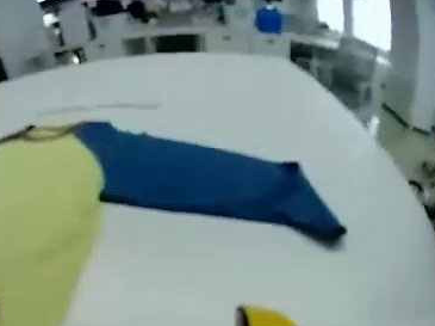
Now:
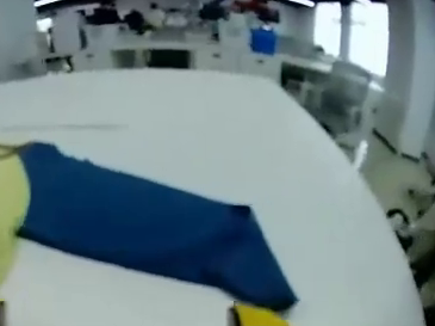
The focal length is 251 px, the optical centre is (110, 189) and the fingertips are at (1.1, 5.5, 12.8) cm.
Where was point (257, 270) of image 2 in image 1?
[311, 209]
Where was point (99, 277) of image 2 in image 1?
[186, 227]
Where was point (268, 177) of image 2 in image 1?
[304, 140]
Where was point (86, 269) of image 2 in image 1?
[174, 221]
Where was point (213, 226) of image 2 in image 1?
[270, 179]
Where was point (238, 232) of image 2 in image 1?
[291, 182]
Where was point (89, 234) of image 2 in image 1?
[170, 192]
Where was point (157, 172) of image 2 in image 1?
[211, 139]
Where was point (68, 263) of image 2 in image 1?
[158, 217]
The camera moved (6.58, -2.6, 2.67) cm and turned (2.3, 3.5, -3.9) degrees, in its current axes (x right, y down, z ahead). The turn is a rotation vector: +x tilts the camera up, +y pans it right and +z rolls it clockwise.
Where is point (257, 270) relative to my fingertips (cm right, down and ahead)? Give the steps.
In image 1: (311, 209)
Lens distortion: too large to triangulate
Depth by eye ≈ 17.6 cm
Right of the camera ≈ 12.3 cm
Down from the camera ≈ 6.8 cm
Offset = (right, down, depth) - fingertips = (12.3, 6.8, 17.6) - (1.1, 5.5, 12.8) = (11.2, 1.3, 4.8) cm
Between the fingers? no
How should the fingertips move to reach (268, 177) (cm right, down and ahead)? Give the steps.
In image 1: (304, 140)
Lens distortion: too large to triangulate
Depth by eye ≈ 27.9 cm
Right of the camera ≈ 20.6 cm
Down from the camera ≈ -1.6 cm
Offset = (right, down, depth) - fingertips = (20.6, -1.6, 27.9) - (1.1, 5.5, 12.8) = (19.5, -7.1, 15.1) cm
Between the fingers? no
